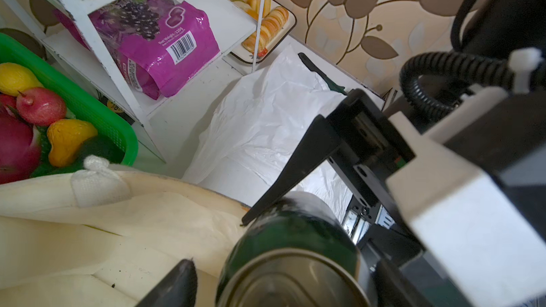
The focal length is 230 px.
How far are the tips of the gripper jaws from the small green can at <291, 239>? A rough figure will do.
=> Distance is 2cm.
